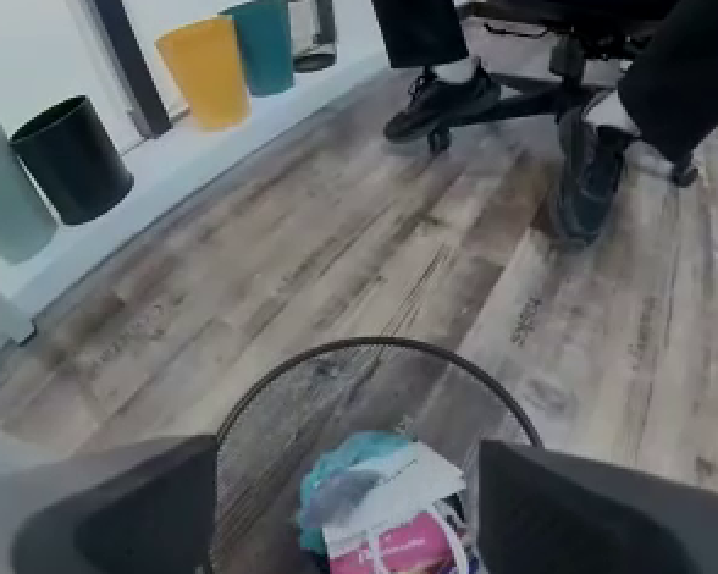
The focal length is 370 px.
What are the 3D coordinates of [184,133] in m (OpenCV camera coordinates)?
(-0.537, -0.472, 1.011)

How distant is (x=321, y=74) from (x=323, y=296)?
37.43 inches

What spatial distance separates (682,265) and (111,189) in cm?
127.8

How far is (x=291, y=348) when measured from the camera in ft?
1.95

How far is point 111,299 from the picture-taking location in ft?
2.34

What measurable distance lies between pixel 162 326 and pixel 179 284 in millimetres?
105

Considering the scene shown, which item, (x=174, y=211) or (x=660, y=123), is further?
(x=174, y=211)

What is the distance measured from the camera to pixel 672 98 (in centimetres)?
39.2

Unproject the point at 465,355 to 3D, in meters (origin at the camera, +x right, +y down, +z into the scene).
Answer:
(0.162, 0.105, 0.549)

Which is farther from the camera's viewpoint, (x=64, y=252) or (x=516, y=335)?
(x=64, y=252)

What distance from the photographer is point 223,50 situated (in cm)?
82.9

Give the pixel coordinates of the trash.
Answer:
[387,531]

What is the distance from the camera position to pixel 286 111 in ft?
3.57

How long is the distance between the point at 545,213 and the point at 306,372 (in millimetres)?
580

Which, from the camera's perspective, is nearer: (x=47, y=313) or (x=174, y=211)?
(x=47, y=313)

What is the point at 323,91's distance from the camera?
1.18m

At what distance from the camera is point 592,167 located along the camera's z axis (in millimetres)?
552

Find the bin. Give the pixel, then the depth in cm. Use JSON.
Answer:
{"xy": [257, 438], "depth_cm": 50.0}

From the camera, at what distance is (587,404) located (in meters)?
0.47
